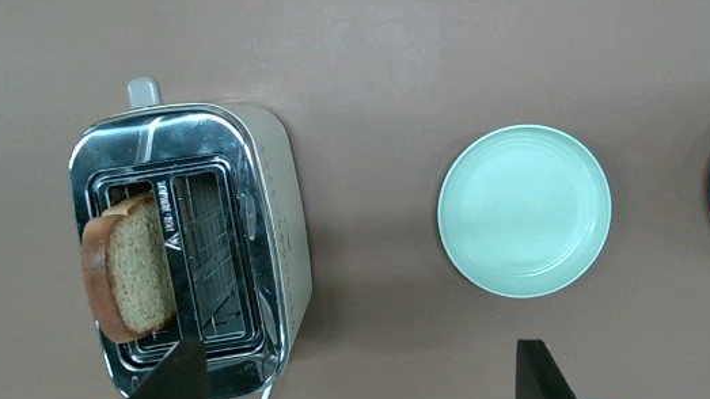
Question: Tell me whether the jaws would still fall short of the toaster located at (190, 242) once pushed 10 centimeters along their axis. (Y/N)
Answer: Y

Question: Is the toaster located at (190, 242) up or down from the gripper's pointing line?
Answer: The gripper should go down.

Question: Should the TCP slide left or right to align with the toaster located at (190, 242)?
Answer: My answer: left.

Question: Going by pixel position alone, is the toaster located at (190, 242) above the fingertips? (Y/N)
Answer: Y.

